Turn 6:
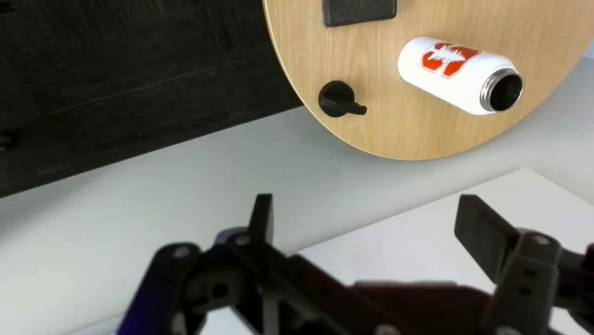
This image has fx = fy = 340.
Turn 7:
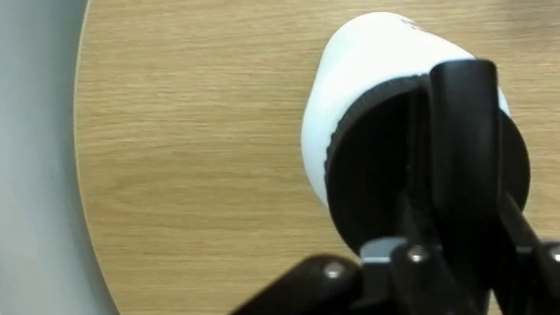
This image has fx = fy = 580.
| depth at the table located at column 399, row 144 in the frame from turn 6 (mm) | 766 |
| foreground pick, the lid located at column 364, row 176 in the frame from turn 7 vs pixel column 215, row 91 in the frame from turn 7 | lid located at column 364, row 176 in the frame from turn 7 |
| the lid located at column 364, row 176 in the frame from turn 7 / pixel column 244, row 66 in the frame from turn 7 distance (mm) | 263 |
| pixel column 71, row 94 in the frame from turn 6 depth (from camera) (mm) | 1148 |
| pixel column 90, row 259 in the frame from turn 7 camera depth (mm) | 529 |
